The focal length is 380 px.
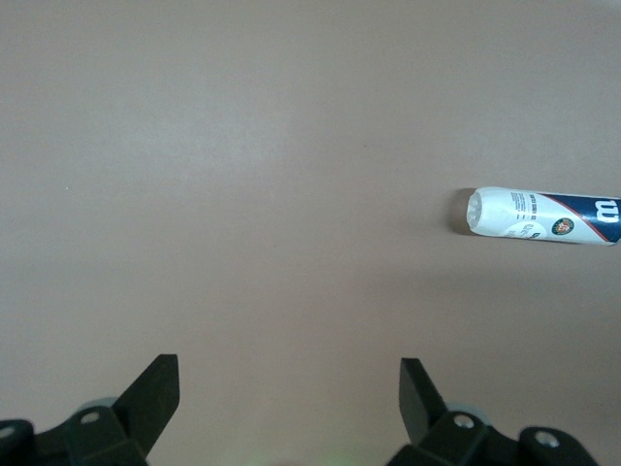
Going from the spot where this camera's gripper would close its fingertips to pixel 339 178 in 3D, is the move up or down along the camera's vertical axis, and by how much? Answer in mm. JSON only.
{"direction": "up", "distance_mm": 158}

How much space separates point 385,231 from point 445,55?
11.29 inches

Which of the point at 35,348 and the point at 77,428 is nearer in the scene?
the point at 77,428

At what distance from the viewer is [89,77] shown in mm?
598

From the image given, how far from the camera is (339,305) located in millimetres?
645

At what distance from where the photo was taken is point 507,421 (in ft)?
2.193

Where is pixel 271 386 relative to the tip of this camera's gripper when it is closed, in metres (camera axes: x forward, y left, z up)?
(0.510, 0.066, -0.207)

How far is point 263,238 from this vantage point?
631 millimetres

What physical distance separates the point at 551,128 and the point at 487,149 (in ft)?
0.338

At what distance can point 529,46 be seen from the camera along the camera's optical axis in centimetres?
56.9

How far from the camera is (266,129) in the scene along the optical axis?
60.2cm

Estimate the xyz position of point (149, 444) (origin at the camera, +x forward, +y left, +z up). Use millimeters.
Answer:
(124, 54, -69)

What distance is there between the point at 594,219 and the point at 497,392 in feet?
1.096

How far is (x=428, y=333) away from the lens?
2.124 ft

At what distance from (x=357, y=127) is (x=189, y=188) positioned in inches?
11.47

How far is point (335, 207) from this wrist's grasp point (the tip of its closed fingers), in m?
0.470

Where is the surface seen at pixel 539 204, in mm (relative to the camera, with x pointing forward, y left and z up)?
(541, -327, 48)

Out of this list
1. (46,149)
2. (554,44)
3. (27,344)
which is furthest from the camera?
(27,344)

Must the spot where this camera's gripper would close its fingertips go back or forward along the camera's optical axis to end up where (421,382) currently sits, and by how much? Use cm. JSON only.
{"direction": "back", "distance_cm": 3.6}

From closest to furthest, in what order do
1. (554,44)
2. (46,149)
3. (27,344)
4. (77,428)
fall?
(77,428) → (554,44) → (46,149) → (27,344)

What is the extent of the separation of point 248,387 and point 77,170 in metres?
0.476

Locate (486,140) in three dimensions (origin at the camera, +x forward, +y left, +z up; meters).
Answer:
(0.593, -0.275, 0.154)

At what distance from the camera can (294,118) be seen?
59.8 centimetres

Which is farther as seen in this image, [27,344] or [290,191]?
[27,344]

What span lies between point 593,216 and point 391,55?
379mm

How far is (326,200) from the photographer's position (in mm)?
617

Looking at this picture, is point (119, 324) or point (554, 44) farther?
point (119, 324)
